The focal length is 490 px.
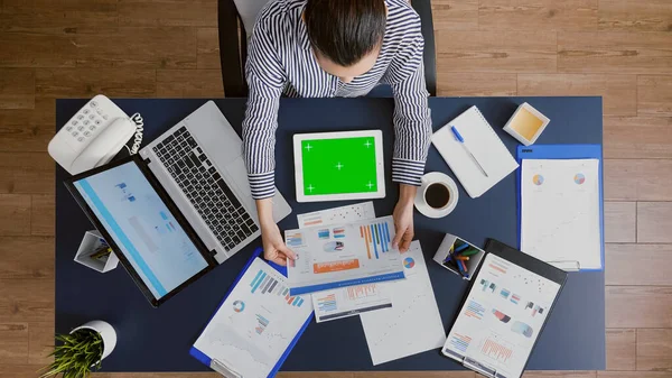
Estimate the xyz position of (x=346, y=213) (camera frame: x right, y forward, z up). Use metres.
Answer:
(0.03, 1.27, -0.06)

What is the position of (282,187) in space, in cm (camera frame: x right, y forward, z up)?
(-14, 128, 0)

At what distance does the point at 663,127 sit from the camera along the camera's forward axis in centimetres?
202

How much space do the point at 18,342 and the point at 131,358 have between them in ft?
3.45

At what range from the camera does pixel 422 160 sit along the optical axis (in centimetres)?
122

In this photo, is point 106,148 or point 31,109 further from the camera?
point 31,109

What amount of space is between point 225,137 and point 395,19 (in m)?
0.53

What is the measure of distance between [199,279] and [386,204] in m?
0.52

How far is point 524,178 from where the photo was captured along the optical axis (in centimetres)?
128

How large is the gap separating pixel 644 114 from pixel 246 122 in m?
1.72

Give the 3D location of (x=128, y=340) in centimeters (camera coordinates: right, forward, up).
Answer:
(-54, 126, -39)

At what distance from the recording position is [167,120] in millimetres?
1290

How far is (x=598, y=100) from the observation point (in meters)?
1.29

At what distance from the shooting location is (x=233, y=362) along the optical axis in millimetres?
1240

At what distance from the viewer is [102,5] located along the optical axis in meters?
2.01

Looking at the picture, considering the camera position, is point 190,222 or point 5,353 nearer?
point 190,222

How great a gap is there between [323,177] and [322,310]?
34 cm

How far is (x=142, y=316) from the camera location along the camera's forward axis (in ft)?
4.12

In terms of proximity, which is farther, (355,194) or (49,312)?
(49,312)

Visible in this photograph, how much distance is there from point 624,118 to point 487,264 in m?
1.20

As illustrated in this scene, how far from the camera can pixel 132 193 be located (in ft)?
3.89
